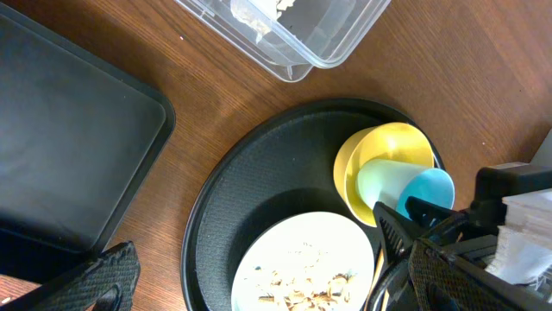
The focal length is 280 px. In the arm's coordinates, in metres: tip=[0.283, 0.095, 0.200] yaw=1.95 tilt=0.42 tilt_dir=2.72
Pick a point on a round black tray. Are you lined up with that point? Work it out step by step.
Round black tray: pixel (269, 184)
Where the gripper would land: (213, 155)
Gap right in the picture ~ 0.061 m
Gap up in the picture ~ -0.035 m
Picture right, in the arm's axes = (cos(yaw), sin(yaw)) = (cos(1.95), sin(1.95)) = (-0.370, 0.929)
Picture up, in the arm's axes = (-sin(yaw), cos(yaw)) = (-0.929, -0.370)
Move = gap right * picture right + gap up * picture up = 0.061 * (-0.370, 0.929) + (-0.035) * (-0.929, -0.370) = (0.010, 0.070) m
Goal = tip + move = (0.283, 0.095) + (0.010, 0.070) = (0.293, 0.165) m
Distance to move = sqrt(0.010**2 + 0.070**2) = 0.071 m
Lined up (within 0.02 m)? 0.071 >= 0.02, so no
